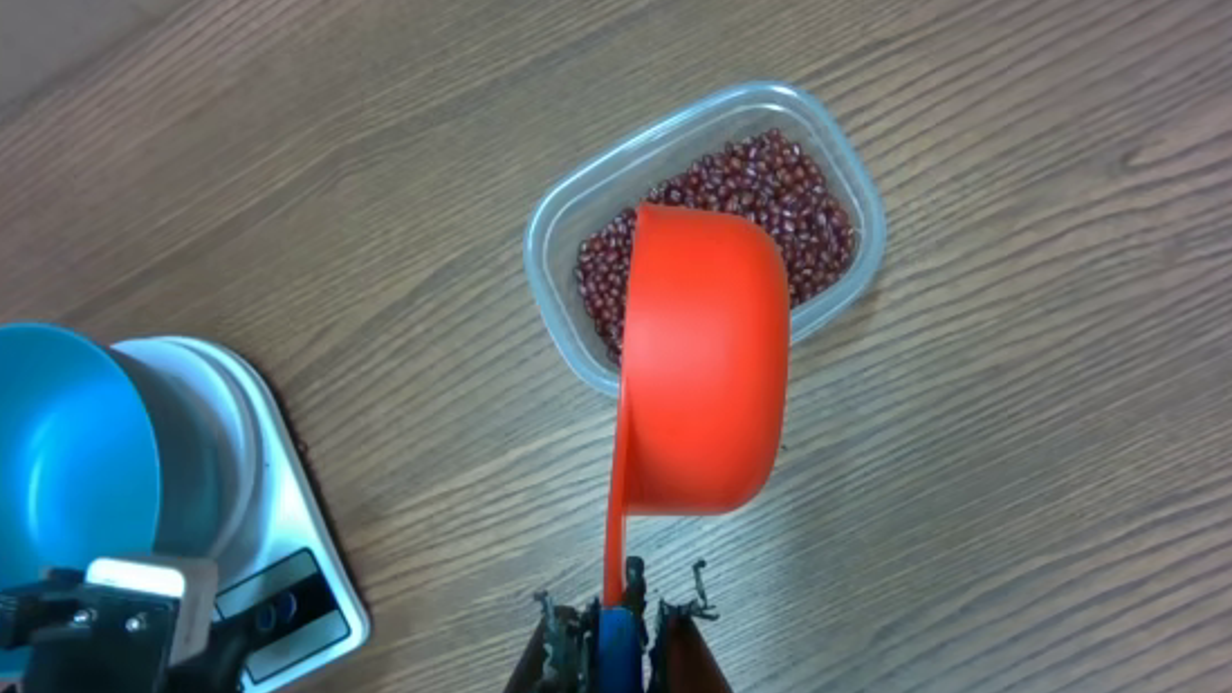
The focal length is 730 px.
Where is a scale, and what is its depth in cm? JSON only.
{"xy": [272, 552], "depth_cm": 40.6}
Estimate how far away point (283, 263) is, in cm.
45.0
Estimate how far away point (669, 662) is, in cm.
7.5
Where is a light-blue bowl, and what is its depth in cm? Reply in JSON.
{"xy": [72, 445], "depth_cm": 41.2}
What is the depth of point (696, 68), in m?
0.419
